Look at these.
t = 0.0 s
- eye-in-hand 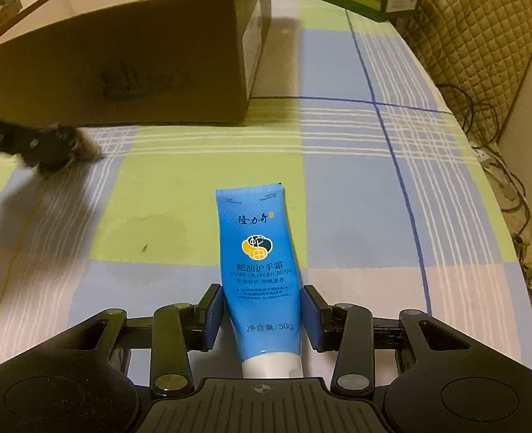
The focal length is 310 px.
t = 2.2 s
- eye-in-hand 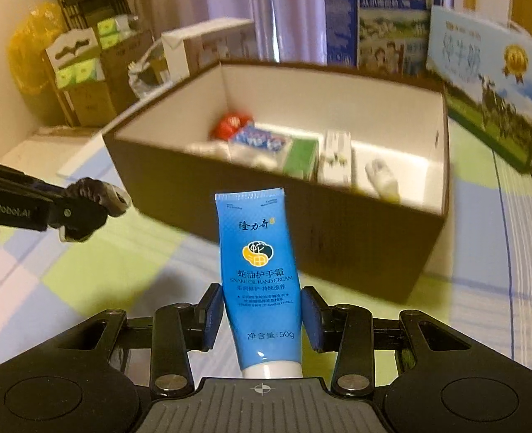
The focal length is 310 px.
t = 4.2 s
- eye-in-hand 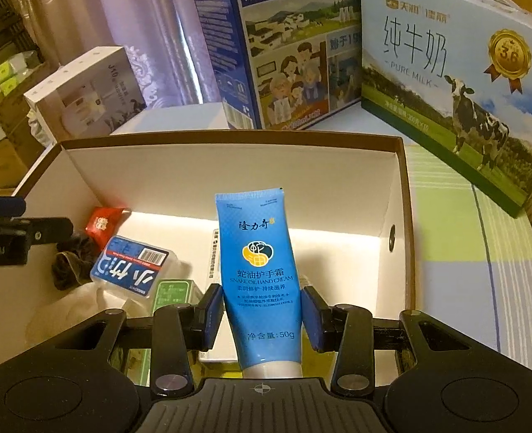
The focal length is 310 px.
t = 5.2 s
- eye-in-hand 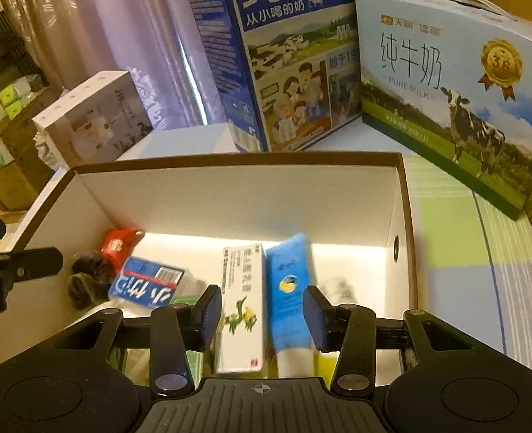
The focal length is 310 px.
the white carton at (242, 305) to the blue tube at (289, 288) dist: 4.5 centimeters
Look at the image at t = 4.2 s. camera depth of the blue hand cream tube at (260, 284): 14.4 centimeters
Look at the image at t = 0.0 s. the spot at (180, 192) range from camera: 21.9 centimeters
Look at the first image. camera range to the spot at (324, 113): 26.8 centimeters
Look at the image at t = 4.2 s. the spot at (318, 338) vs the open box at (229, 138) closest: the spot at (318, 338)
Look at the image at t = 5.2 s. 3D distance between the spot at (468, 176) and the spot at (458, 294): 15.4 centimeters
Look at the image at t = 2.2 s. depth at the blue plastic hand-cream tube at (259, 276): 14.2 centimeters
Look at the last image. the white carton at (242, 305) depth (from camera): 25.0 centimeters
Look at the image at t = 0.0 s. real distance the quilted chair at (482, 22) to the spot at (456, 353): 77.0 centimeters
